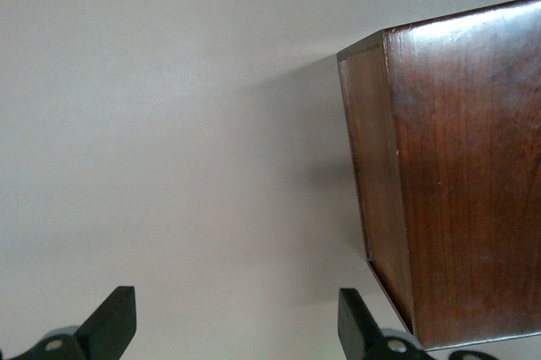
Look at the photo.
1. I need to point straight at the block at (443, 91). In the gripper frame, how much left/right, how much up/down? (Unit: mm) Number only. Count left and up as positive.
-180, 126
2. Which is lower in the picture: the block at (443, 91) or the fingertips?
the fingertips
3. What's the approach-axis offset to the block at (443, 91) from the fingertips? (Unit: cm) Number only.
16.4
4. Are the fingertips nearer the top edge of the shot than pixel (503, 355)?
yes
